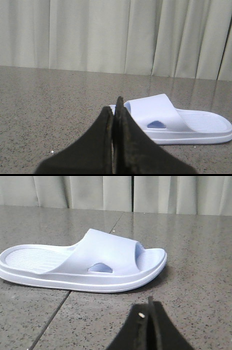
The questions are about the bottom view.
Q1. If we only count the gripper's forward direction, how far is the slipper at 84,268 from the fingertips?
[A] 73.0 cm
[B] 36.9 cm
[C] 18.6 cm
[D] 9.4 cm
A1. [C] 18.6 cm

Q2. How far must I translate sideways so my jaws align with the slipper at 84,268?
[A] left by 7.7 cm
[B] right by 7.7 cm
A2. [A] left by 7.7 cm

